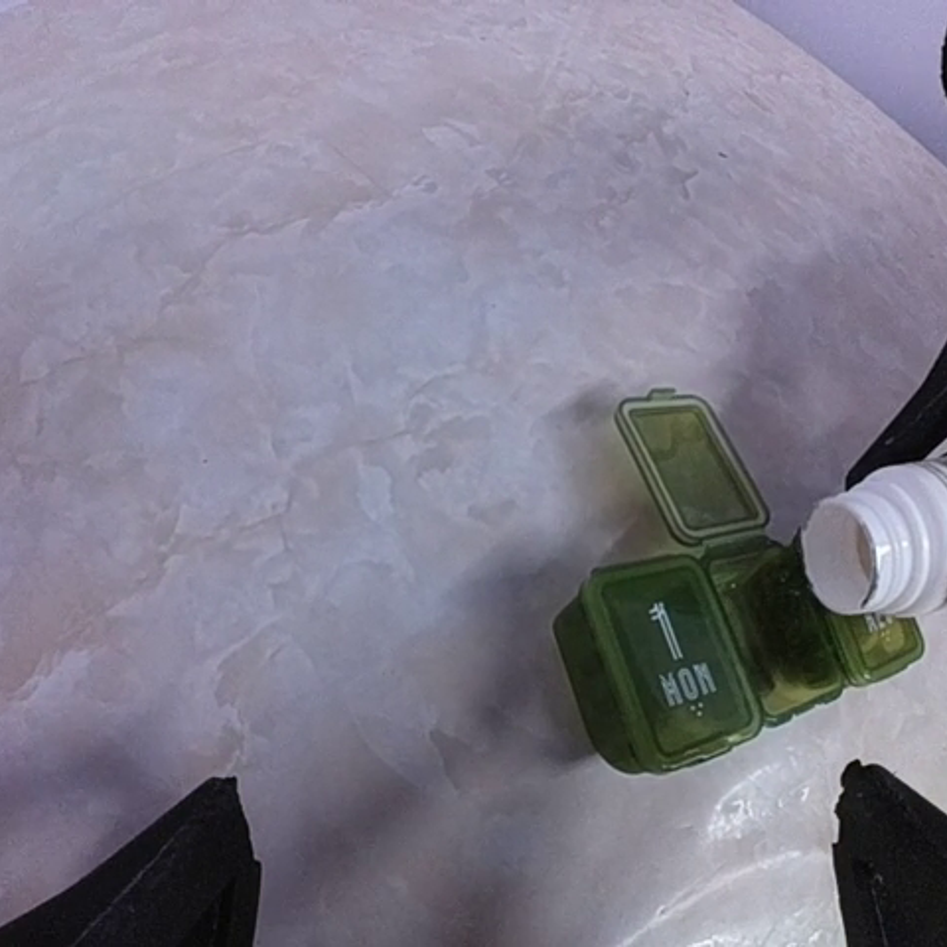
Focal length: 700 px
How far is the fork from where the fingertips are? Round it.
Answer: I can't tell, because I don't see any fork.
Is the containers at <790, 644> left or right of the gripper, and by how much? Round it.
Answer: 5 centimeters right
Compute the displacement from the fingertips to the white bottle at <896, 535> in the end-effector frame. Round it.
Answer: 7 centimeters right, 2 centimeters up, 4 centimeters forward
